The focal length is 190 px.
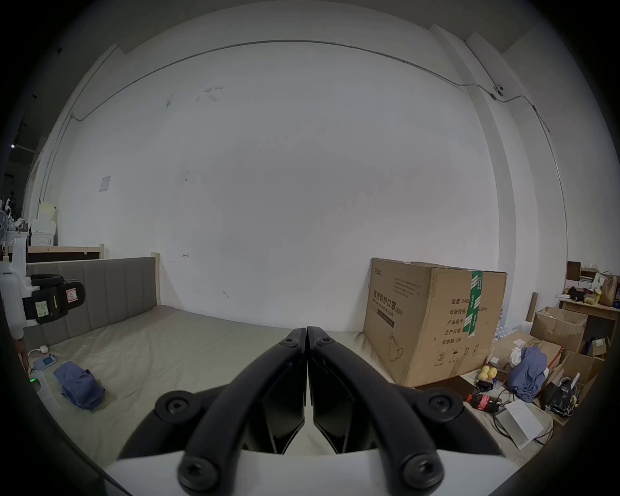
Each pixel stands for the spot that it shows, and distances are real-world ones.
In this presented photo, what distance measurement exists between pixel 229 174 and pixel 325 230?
739 mm

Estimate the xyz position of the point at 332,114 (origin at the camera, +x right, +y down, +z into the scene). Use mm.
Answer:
(167, -984, 1132)

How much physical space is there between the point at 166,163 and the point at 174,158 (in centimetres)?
9.4

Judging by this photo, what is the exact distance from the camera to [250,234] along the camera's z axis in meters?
1.113

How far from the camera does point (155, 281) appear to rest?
1042mm

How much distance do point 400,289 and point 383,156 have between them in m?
0.926

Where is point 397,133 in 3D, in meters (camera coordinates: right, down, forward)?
(0.665, -0.877, 1.146)

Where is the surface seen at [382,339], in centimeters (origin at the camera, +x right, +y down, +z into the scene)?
(36.2, 46.2, 81.6)

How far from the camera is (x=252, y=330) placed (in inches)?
39.45

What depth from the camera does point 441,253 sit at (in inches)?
45.68

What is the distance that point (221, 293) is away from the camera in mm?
1105

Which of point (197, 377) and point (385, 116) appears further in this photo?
point (385, 116)

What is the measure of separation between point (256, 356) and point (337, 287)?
2.071 ft

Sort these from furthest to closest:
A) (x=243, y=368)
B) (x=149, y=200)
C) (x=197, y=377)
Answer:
(x=149, y=200) → (x=243, y=368) → (x=197, y=377)

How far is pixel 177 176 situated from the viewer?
3.568 ft

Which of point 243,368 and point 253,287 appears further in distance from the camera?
point 253,287

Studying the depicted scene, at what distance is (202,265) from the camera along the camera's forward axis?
1.100 meters

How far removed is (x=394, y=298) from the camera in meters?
0.777

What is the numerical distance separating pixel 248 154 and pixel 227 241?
0.597m

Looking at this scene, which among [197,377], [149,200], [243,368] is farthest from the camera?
[149,200]

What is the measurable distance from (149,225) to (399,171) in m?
1.910

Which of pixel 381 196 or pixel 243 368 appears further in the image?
pixel 381 196

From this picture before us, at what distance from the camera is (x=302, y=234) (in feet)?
3.692
